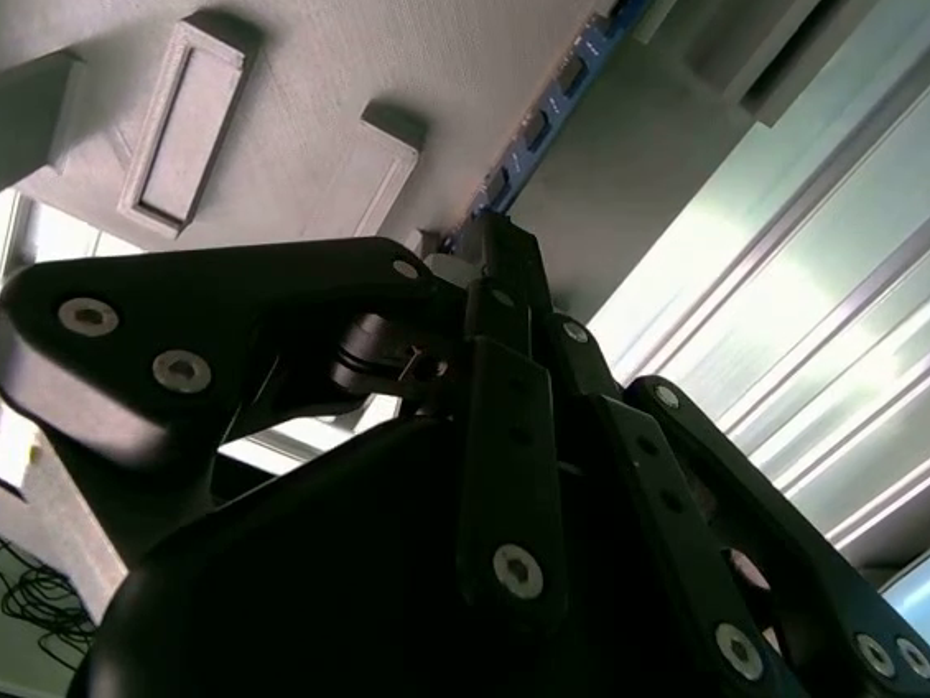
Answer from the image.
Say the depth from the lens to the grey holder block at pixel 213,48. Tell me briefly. Around 15.3 cm.
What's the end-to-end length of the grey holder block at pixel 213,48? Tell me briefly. I'd say 5.9 cm.
